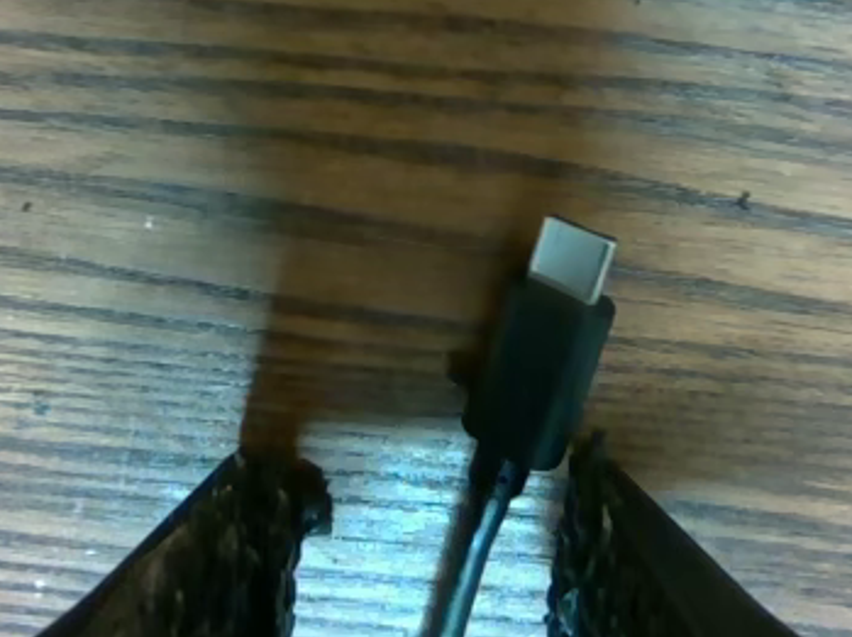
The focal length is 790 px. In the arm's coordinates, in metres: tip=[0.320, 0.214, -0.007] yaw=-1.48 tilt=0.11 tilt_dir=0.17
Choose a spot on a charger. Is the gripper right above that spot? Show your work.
Charger: pixel (533, 377)
Going straight down, the gripper lands at: (433, 478)
Error right in the image ≈ 0.012 m
Error up in the image ≈ 0.018 m
Image right, in the arm's axes = (cos(yaw), sin(yaw)) = (cos(-1.48), sin(-1.48)) = (0.091, -0.996)
Image up, in the arm's axes = (-sin(yaw), cos(yaw)) = (0.996, 0.091)
Move = error right × image right + error up × image up = 0.012 × (0.091, -0.996) + 0.018 × (0.996, 0.091) = (0.019, -0.010) m
Target = tip + move = (0.320, 0.214) + (0.019, -0.010) = (0.339, 0.204) m
Length of the move = √(0.019² + (-0.010)²) = 0.021 m
Lined up (within 0.02 m)? 0.021 ≥ 0.02, so no
